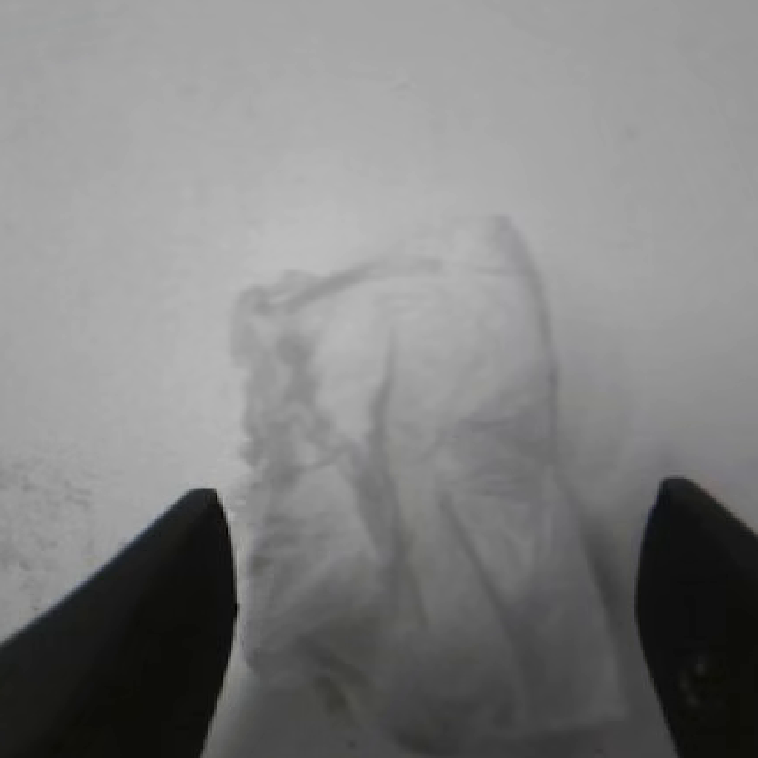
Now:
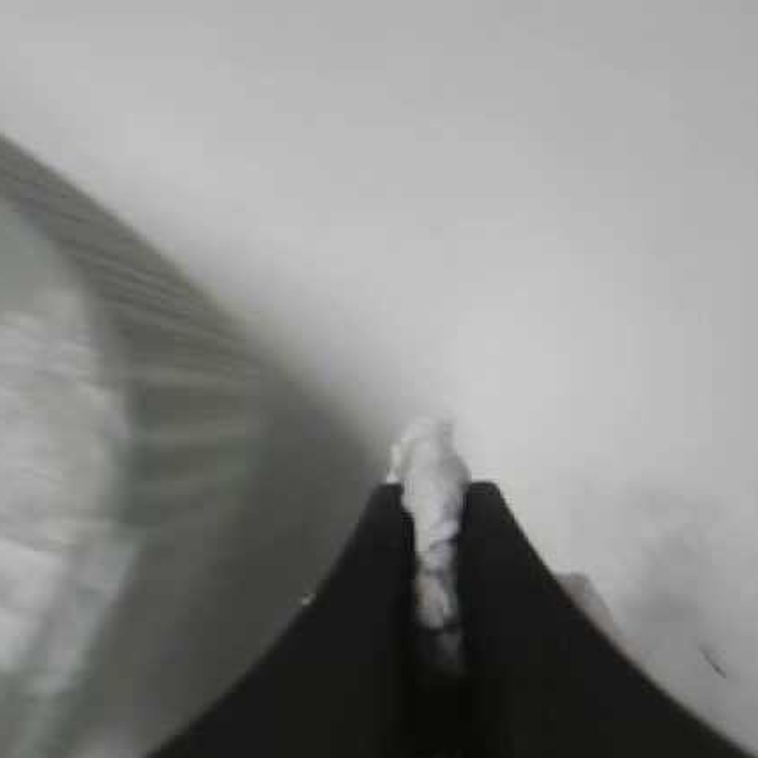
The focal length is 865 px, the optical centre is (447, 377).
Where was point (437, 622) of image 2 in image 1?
moved
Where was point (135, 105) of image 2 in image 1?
out of view
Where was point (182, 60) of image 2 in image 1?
out of view
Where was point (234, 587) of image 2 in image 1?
out of view
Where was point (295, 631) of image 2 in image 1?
on the gripper
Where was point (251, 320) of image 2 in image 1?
out of view
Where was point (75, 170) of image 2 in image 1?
out of view
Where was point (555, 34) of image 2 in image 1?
out of view
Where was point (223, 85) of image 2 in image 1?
out of view
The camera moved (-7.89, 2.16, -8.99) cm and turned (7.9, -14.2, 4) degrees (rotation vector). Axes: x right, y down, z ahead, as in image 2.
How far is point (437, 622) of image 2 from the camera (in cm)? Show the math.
Same point in image 1: it moved, so can't triangulate
Depth by eye ~ 9.7 cm
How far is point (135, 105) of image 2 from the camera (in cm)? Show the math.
Same point in image 1: out of view, so can't triangulate
Depth by eye ~ 28.1 cm
